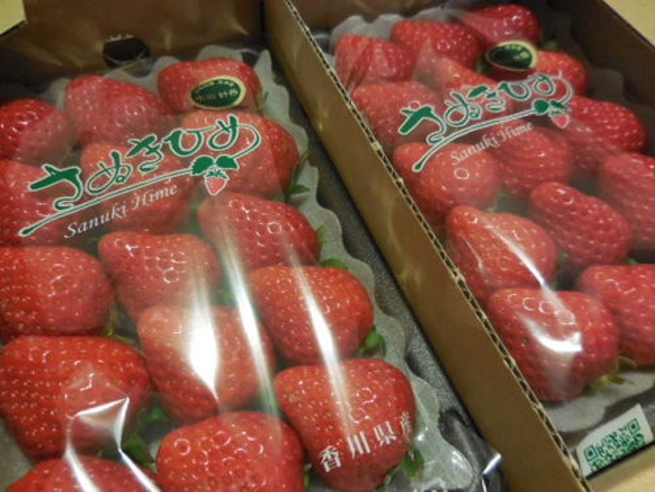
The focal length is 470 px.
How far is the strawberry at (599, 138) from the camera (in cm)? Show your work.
Endpoints: (562, 133), (646, 133)
Real span ≈ 3.8 cm
Span in the image = 646 - 562 = 84 px
Depth = focal length · real span / span in the image = 470 · 3.8 / 84 = 21.3 cm
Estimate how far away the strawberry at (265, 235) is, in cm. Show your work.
Endpoints: (197, 220), (320, 247)
Real span ≈ 4.7 cm
Span in the image = √((320 - 197)² + (247 - 220)²) = 126 px
Depth = focal length · real span / span in the image = 470 · 4.7 / 126 = 17.5 cm
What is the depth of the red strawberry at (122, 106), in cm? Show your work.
Endpoints: (64, 110), (166, 110)
Real span ≈ 4.4 cm
Span in the image = 166 - 64 = 102 px
Depth = focal length · real span / span in the image = 470 · 4.4 / 102 = 20.3 cm
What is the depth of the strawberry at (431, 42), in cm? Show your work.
Endpoints: (390, 35), (481, 49)
Real span ≈ 4.6 cm
Span in the image = √((481 - 390)² + (49 - 35)²) = 92 px
Depth = focal length · real span / span in the image = 470 · 4.6 / 92 = 23.5 cm
